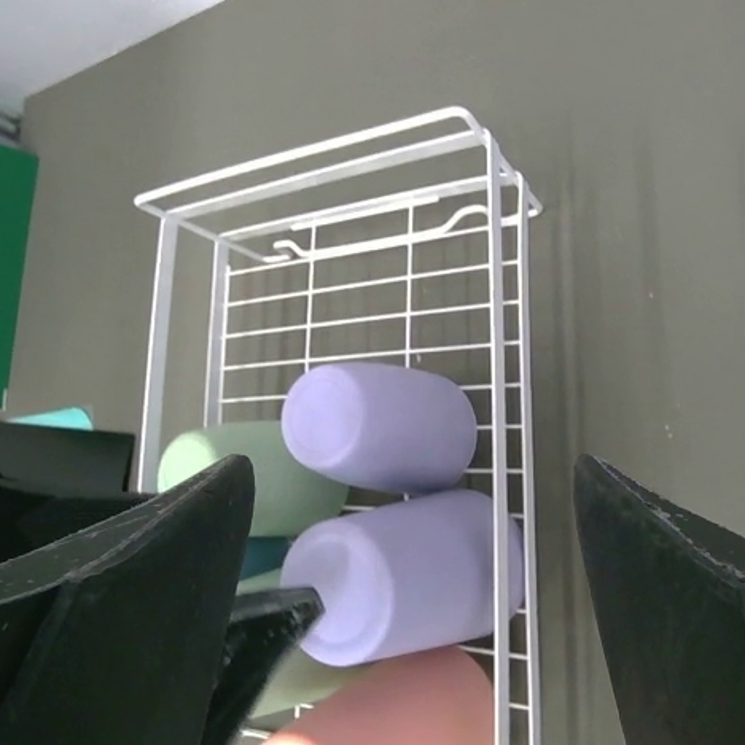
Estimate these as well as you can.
How far do I shift left or right to line up with the rack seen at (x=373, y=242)?

3.8 cm to the left

How much more forward travel do the fingers need to be level with the rack?

around 32.0 cm

